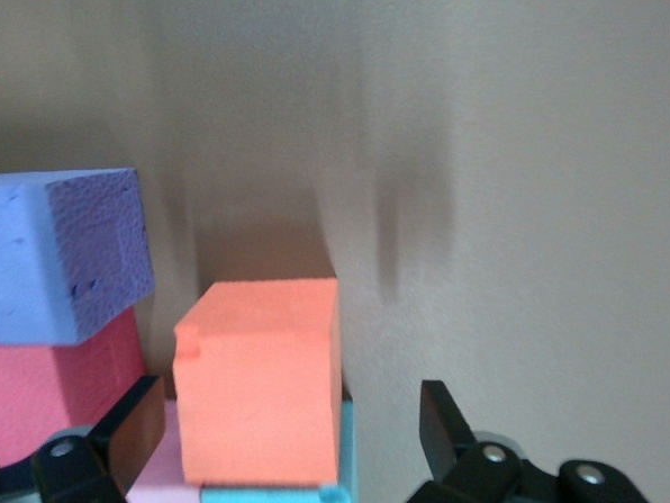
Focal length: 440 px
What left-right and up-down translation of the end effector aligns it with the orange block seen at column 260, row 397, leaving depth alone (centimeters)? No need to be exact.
1 cm to the left, 1 cm up.
